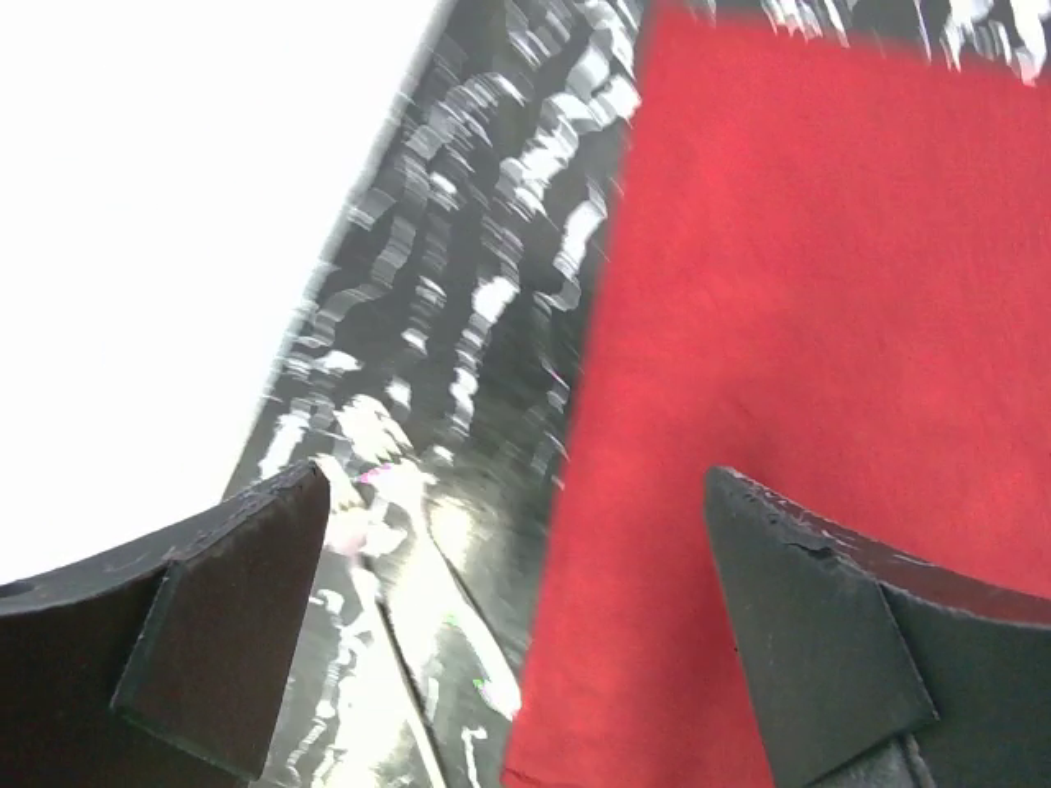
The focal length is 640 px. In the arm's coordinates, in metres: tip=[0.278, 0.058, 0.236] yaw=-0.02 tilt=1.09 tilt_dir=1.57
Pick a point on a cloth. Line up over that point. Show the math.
Cloth: pixel (823, 312)
Spot straight below the gripper: (535, 521)
Error right in the picture ≈ 0.173 m
Error up in the picture ≈ 0.125 m
Picture right, in the arm's axes = (cos(yaw), sin(yaw)) = (cos(-0.02), sin(-0.02)) = (1.000, -0.020)
Picture up, in the arm's axes = (-sin(yaw), cos(yaw)) = (0.020, 1.000)
Move = error right × picture right + error up × picture up = 0.173 × (1.000, -0.020) + 0.125 × (0.020, 1.000) = (0.175, 0.122) m
New position = tip + move = (0.278, 0.058) + (0.175, 0.122) = (0.453, 0.180) m
Length of the move = √(0.175² + 0.122²) = 0.213 m
Lined up before moving (within 0.02 m)? 0.213 ≥ 0.02, so no
